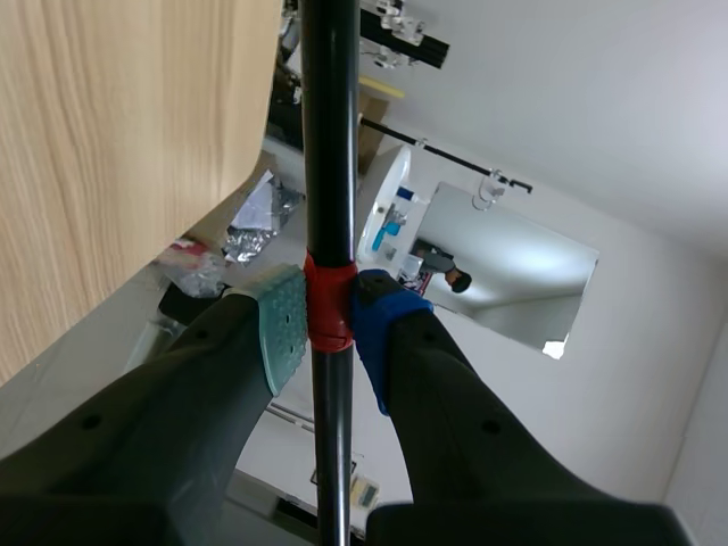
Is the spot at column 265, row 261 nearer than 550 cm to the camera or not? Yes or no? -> Yes.
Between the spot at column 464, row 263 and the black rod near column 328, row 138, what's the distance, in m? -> 2.429 m.
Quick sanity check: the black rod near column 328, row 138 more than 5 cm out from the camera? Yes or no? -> Yes.
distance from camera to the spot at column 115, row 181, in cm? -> 27.2 cm.
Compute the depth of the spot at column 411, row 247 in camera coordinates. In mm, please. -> 2372 mm.
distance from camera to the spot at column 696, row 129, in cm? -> 154.9 cm.
